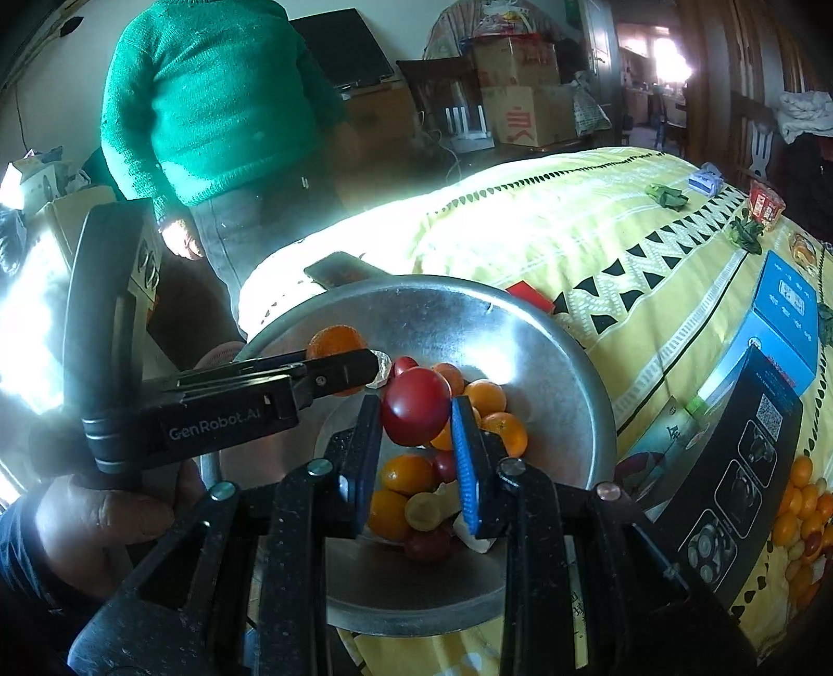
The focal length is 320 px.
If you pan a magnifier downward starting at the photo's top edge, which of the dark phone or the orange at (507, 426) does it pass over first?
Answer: The dark phone.
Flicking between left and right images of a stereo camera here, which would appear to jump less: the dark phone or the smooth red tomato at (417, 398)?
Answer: The dark phone.
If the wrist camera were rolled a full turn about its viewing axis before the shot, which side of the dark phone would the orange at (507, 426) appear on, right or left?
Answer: Right.
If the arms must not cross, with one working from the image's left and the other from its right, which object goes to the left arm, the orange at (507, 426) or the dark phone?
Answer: The dark phone.
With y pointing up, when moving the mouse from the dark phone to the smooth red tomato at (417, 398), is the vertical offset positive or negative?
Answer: Negative.
